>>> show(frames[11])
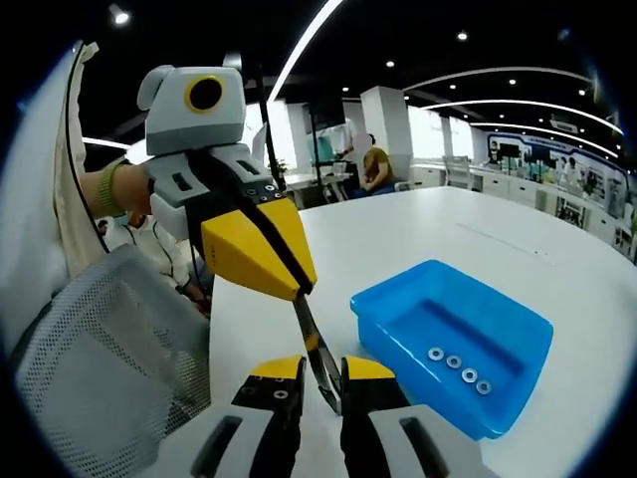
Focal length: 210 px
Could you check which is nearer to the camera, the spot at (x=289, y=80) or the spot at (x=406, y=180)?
spot at (x=406, y=180)

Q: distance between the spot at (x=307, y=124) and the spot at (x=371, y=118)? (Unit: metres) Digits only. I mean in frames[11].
2.45

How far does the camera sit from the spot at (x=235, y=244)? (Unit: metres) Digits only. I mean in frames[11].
0.08

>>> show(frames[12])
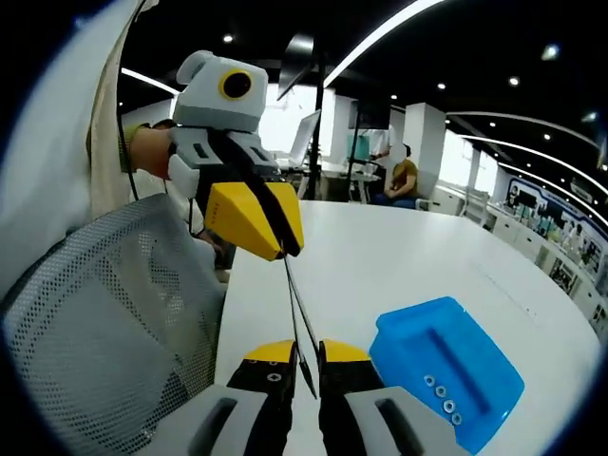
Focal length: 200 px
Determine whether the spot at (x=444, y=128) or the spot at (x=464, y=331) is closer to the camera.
spot at (x=464, y=331)

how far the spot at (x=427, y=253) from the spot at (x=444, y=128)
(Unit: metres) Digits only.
4.27

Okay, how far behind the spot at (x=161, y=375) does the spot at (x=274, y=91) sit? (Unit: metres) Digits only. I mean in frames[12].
3.26

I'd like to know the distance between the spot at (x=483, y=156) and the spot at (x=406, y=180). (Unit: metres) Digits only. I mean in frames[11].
5.40

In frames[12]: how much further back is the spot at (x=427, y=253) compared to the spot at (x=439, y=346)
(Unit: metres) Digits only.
0.25

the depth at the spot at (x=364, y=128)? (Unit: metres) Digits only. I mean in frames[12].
1.64

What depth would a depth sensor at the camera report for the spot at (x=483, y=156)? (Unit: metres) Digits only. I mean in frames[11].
4.69

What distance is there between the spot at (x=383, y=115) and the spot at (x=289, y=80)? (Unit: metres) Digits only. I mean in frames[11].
1.88

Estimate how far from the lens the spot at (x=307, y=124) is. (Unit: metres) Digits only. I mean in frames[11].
1.83

